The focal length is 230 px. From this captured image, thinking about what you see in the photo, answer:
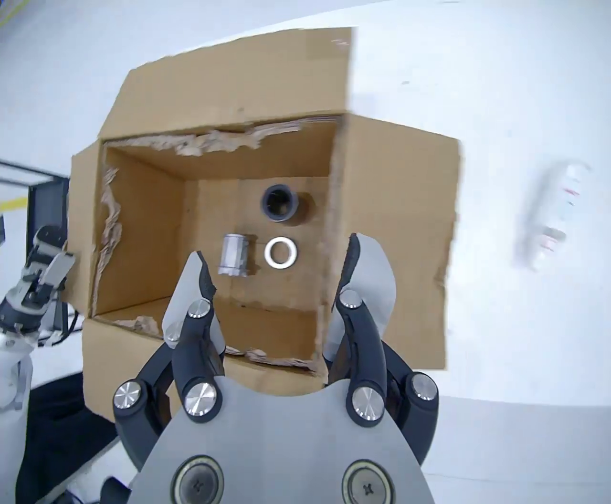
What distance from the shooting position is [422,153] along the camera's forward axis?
201 mm

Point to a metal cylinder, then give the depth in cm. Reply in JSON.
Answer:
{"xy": [234, 256], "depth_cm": 35.7}

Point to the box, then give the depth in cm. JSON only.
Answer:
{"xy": [395, 215], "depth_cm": 19.8}

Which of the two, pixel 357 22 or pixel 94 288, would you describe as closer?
pixel 94 288

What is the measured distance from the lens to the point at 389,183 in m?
0.20

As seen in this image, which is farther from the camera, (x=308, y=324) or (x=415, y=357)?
(x=308, y=324)

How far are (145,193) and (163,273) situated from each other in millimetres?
133

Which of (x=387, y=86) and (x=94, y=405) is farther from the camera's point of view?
(x=387, y=86)

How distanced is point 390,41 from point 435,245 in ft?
1.13

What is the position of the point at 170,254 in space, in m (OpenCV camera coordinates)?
(-0.211, 0.016, 0.390)

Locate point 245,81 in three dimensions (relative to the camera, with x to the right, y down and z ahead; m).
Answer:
(-0.049, -0.168, 0.229)

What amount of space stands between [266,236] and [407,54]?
1.178 ft

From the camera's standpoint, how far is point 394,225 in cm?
19.9

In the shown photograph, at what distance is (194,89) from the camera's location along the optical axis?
247 millimetres

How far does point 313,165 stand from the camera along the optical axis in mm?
313

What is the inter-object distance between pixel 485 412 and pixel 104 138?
64.7cm

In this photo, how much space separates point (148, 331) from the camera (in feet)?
0.86

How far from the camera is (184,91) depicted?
251 mm

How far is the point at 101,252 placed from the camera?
285mm
